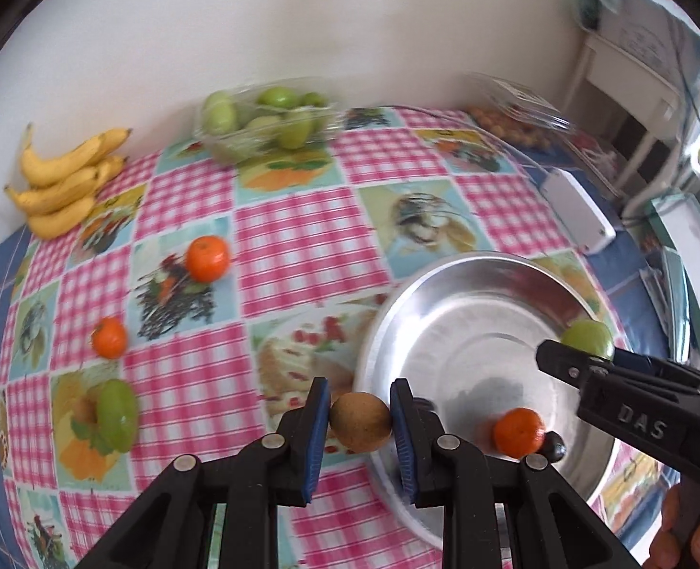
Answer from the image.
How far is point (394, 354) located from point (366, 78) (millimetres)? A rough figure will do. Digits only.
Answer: 413
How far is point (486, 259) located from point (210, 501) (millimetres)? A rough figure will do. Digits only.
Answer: 237
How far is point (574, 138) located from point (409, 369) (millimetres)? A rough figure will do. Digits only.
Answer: 630
